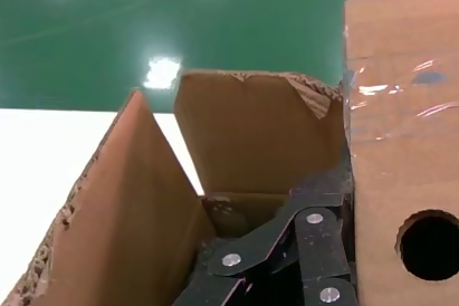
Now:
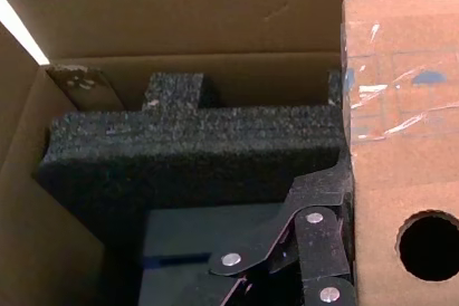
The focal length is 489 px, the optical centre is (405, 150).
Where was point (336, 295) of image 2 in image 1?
on the gripper
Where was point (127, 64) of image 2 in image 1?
[259, 199]
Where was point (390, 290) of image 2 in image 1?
moved
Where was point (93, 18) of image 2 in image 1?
[243, 167]
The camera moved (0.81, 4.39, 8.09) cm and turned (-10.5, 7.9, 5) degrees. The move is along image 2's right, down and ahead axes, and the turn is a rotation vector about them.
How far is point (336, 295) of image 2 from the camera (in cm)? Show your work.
Match in image 1: it moves with the camera, so can't triangulate
Depth ≈ 9.1 cm
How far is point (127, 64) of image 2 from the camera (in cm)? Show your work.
Match in image 1: (259, 199)
Lens distortion: small
Without the rotation = (259, 199) rotated by (10.5, -7.9, -5) degrees = (184, 126)
Disparity in y = 126 − 64 = 62 px
Pixels from centre = 126 − 150 = -24 px
Depth = (focal length × move down − pixels from centre × move ahead) / disparity = (489 × 4.39 − (-24) × 8.09) / 62 = (2146.71 − (-194.16)) / 62 = 2340.87 / 62 = 37.8 cm
